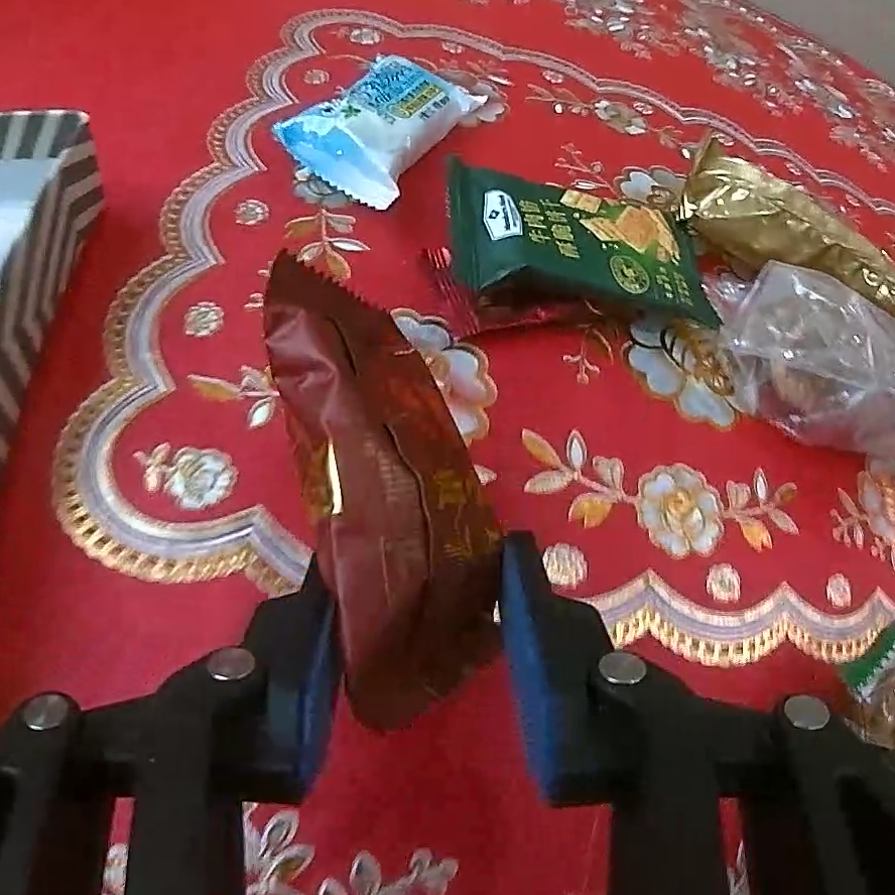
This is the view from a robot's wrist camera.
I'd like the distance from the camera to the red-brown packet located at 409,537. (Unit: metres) Roughly 0.095 m
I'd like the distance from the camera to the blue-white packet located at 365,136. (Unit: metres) Roughly 0.185 m
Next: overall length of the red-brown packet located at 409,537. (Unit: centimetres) Roughly 7.8 cm
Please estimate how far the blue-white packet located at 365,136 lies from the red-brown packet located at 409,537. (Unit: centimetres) Roughly 13.9 cm
